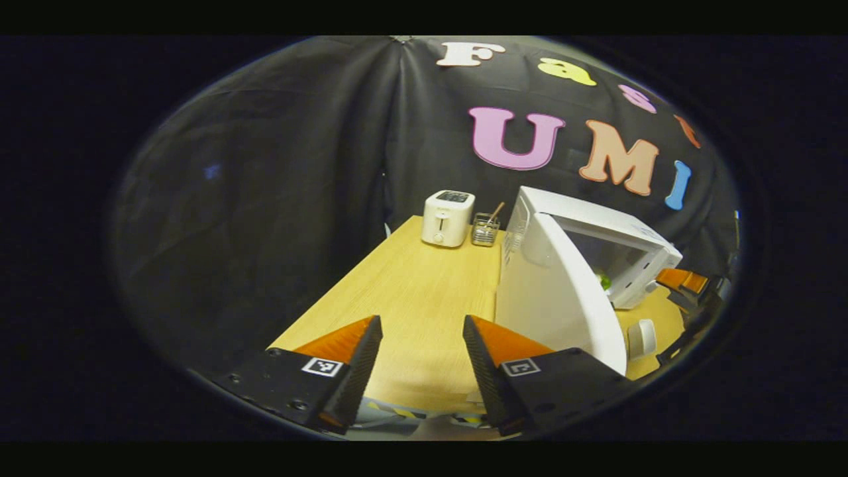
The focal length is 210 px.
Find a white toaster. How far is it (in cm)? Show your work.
Position in the image: (448, 217)
Endpoints: (423, 213), (468, 222)
Span in the image = sqrt((468 - 423)^2 + (222 - 213)^2) = 46 px
Actual span: about 13.0 cm
Depth = focal length * actual span / span in the image = 210 * 13.0 / 46 = 59.3 cm
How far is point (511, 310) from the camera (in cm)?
31.0
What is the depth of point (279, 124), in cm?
32.8
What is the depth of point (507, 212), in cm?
73.0
